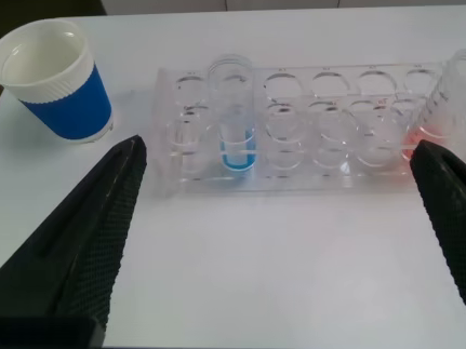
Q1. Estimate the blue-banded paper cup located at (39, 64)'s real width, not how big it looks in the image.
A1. about 7.1 cm

